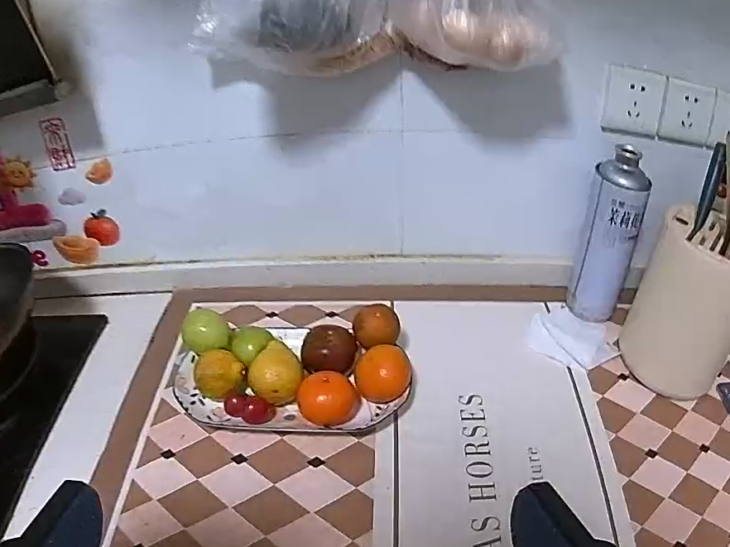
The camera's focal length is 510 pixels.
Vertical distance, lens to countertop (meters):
0.451
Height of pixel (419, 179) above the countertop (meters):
0.163
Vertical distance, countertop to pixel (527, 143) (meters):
0.221
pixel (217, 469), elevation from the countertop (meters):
0.000
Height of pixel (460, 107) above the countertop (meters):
0.265
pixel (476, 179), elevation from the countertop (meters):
0.165
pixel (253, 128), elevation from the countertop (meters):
0.245
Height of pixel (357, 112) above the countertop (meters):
0.258
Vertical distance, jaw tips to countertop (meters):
0.337
